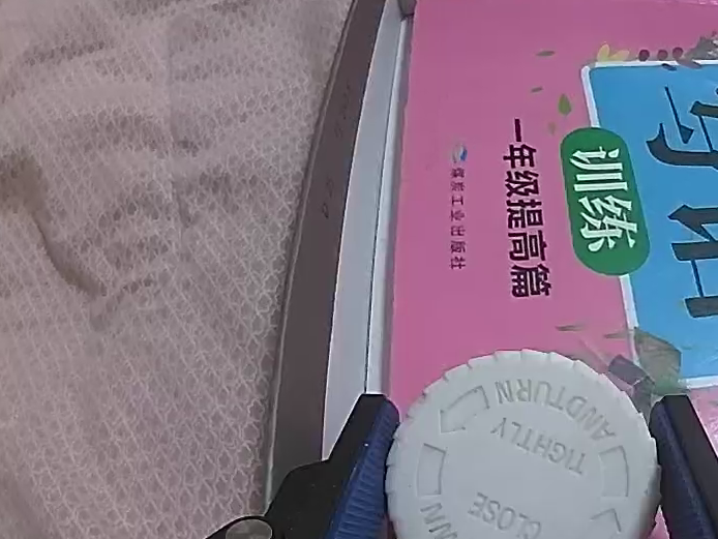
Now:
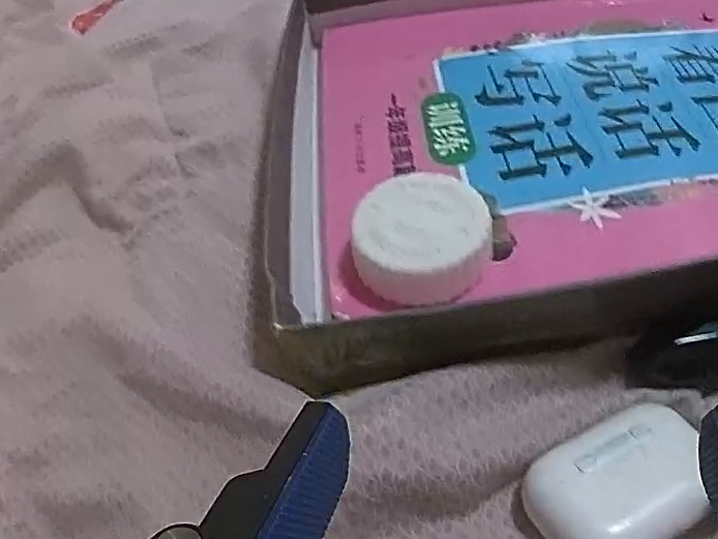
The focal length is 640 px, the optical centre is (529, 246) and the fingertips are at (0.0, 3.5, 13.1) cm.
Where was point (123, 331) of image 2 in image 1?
[57, 494]
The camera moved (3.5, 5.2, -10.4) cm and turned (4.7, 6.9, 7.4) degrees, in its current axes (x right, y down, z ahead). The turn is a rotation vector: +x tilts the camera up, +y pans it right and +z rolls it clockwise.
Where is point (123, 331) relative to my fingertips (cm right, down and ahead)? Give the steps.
Match in image 1: (57, 494)
Lens distortion: too large to triangulate
Estimated depth ≈ 19.4 cm
Right of the camera ≈ -14.5 cm
Down from the camera ≈ 3.1 cm
Offset = (right, down, depth) - fingertips = (-14.5, 3.1, 19.4) - (0.0, 3.5, 13.1) = (-14.5, -0.4, 6.3) cm
Is that point where the fingertips would close? no
